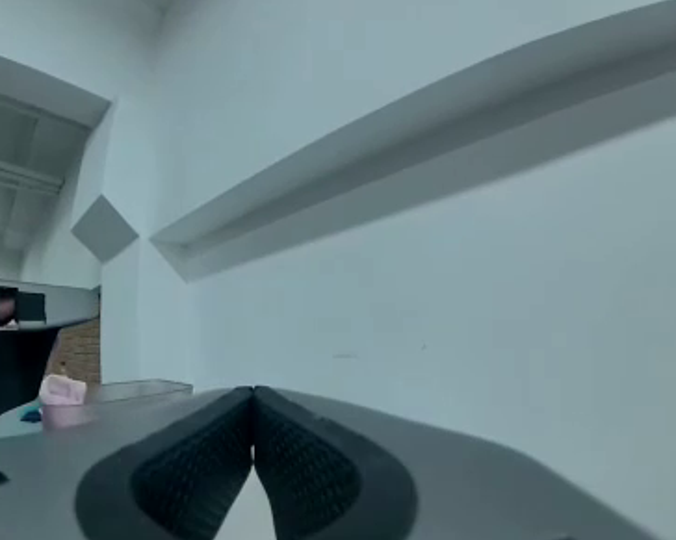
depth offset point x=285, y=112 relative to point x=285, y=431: 50 cm
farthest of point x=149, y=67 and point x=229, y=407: Point x=149, y=67
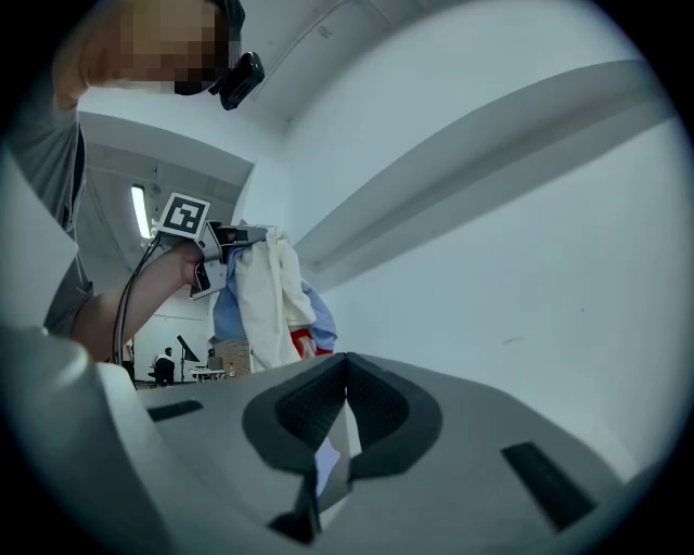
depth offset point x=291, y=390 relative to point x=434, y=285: -32 cm
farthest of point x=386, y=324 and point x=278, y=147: Point x=278, y=147
